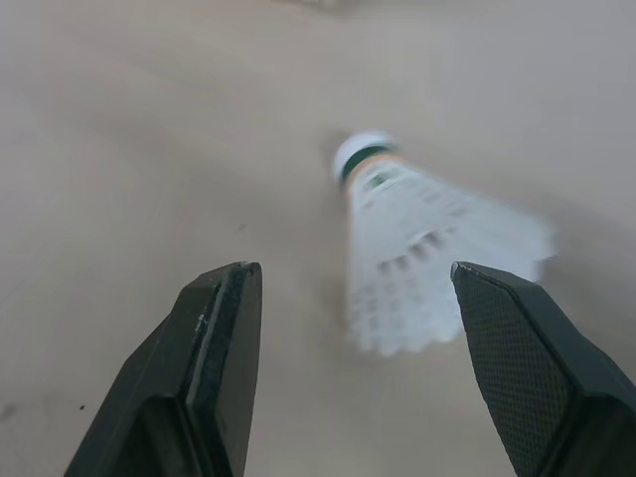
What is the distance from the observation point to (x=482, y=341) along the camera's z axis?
8.5cm

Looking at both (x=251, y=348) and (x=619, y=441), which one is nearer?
(x=619, y=441)

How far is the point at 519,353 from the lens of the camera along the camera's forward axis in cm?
6.9

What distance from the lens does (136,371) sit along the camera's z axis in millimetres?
59

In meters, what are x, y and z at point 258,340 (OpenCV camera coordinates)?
(-0.014, 0.023, 0.089)

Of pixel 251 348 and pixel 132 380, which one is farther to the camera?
pixel 251 348

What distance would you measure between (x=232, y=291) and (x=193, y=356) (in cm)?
1.8

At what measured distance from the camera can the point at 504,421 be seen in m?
0.074

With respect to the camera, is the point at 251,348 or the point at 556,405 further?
the point at 251,348

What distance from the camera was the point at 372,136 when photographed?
6.81 inches

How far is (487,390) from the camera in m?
0.082

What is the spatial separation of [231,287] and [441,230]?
9.9cm

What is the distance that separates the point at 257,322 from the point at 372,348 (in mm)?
43

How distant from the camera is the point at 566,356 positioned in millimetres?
60

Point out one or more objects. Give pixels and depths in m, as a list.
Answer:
- white shuttlecock (417, 248): 0.147 m

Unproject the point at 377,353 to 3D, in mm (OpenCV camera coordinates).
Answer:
(17, 34, 116)

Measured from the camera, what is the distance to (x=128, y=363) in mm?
62

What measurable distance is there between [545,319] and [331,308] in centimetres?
7.1
